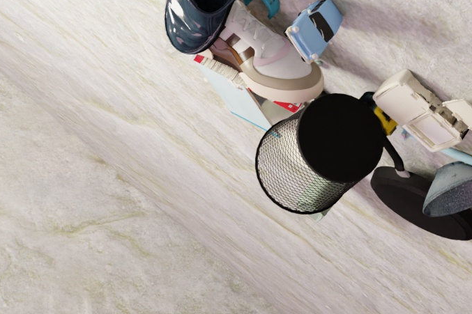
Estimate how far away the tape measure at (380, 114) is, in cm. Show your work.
Opposite edges: (364, 92), (394, 131)
Real size parallel to the image plane ≈ 8.3 cm
Size in pixels = sqrt((394 - 364)^2 + (131 - 92)^2) = 49 px
Focal length ≈ 640 px
Distance = focal length * real size / size in pixels = 640 * 8.3 / 49 = 108.4 cm
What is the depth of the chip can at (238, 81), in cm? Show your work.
Opposite edges: (195, 56), (296, 110)
Real size parallel to the image plane ≈ 20.7 cm
Size in pixels = sqrt((296 - 195)^2 + (110 - 56)^2) = 115 px
Distance = focal length * real size / size in pixels = 640 * 20.7 / 115 = 115.2 cm
